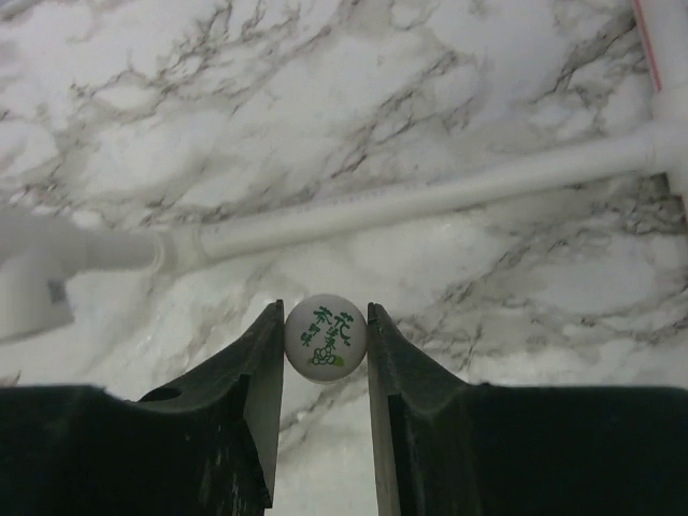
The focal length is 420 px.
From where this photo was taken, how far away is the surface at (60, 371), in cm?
Roughly 34 centimetres.

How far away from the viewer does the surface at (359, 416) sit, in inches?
Roughly 12 inches.

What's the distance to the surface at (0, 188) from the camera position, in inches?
Roughly 14 inches.

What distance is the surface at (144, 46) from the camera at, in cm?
Roughly 34 centimetres.

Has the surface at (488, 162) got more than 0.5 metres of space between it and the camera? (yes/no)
No.

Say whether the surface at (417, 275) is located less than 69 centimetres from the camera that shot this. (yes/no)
Yes.

